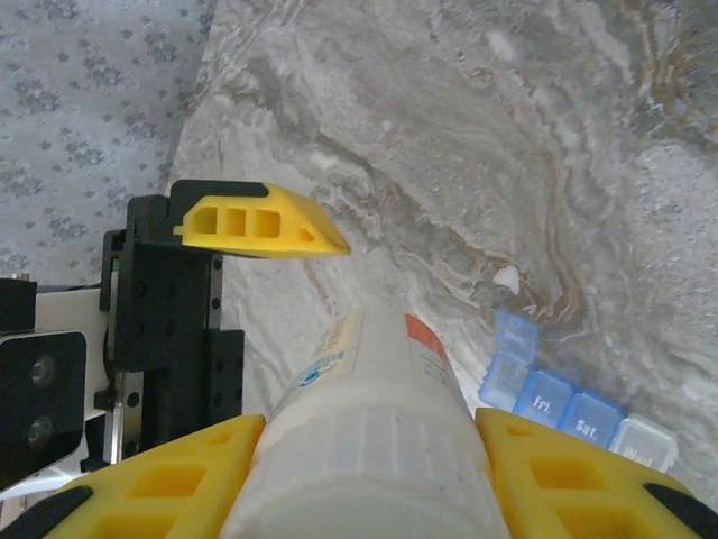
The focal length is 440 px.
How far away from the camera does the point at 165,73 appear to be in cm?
64.1

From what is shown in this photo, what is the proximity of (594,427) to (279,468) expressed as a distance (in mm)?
263

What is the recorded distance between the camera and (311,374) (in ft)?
0.284

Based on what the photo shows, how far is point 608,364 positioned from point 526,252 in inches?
3.60

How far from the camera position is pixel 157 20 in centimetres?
60.5

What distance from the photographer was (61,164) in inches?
23.71

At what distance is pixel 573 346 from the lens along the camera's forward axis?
294 millimetres

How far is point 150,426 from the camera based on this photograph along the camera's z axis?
185 mm

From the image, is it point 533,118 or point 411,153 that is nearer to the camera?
point 533,118

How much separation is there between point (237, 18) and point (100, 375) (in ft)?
1.746

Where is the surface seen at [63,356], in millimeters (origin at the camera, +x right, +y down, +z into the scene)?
(-98, 29, 144)

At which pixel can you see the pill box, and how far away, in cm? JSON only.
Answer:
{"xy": [572, 410], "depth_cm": 27.2}

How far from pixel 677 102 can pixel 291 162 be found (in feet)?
1.136

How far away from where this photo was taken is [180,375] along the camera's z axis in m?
0.193

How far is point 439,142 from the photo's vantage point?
366mm

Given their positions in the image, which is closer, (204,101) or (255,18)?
(255,18)

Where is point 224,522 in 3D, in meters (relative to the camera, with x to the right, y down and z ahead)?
(-0.019, 0.035, 0.060)
